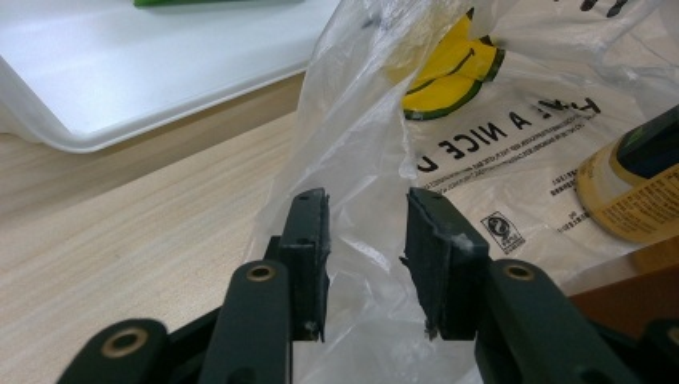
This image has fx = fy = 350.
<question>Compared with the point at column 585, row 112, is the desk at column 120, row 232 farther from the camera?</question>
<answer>No.</answer>
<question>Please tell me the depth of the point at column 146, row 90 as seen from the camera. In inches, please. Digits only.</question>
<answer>7.3</answer>
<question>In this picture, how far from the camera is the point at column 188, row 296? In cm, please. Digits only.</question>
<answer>14.1</answer>
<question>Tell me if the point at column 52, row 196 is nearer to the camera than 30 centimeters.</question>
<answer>Yes.</answer>
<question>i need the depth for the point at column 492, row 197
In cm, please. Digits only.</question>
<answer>19.7</answer>
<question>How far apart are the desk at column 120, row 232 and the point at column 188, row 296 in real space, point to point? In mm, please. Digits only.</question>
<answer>42</answer>
